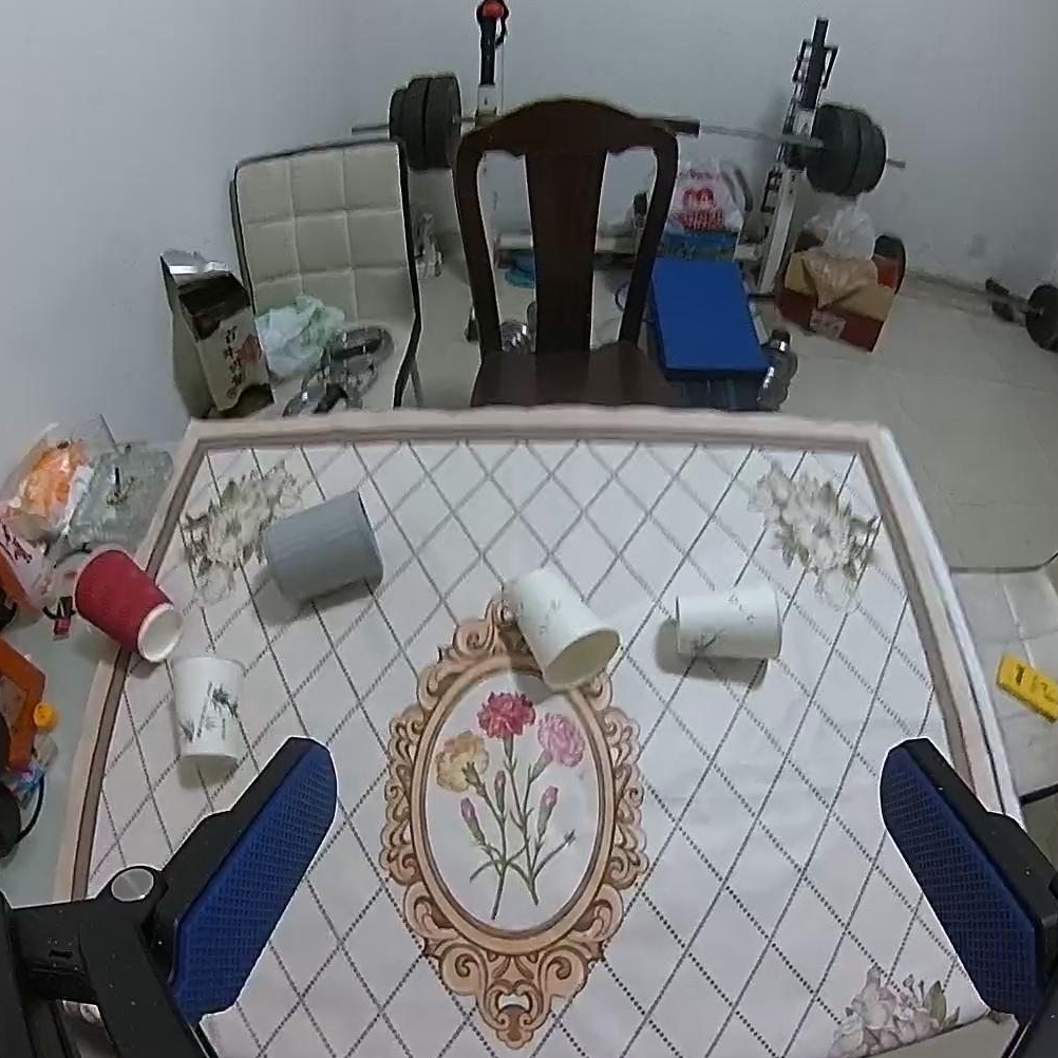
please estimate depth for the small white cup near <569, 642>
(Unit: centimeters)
About 51.9 centimeters from the camera.
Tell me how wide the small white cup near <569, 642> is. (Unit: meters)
My estimate is 0.059 meters.
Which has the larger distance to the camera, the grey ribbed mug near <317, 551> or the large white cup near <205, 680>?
The grey ribbed mug sits farther back.
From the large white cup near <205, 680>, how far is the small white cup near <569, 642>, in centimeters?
~31.8 centimeters
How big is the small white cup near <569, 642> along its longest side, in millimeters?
105 millimeters, roughly.
